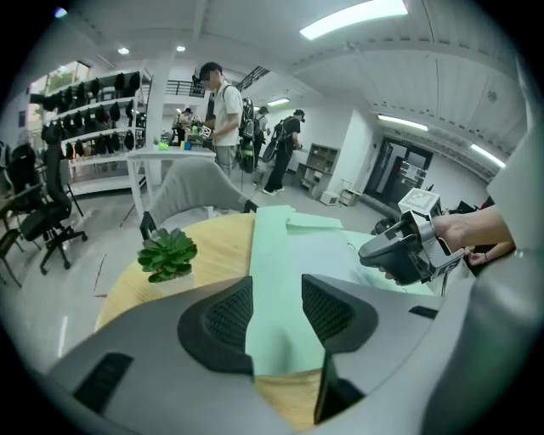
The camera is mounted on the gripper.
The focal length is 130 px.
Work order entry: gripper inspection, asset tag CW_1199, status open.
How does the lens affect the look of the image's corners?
The wide fisheye-style lens leaves the corners dark and curves the scene.
Of the point at (287,153) and the spot near (170,150), which sits deeper in the scene?
The farther one is the point at (287,153).
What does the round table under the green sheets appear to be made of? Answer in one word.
Wood
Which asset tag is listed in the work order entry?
CW_1199
Please compute the straight-line distance between the point at (293,148) and the spot near (170,150). I need it in m.
Around 2.0 metres.
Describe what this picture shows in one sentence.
A wide-angle view past a gripper's dark jaws shows a round table with pale green sheets and a small succulent plant, in a bright workshop-like room where people with backpacks stand in the background.
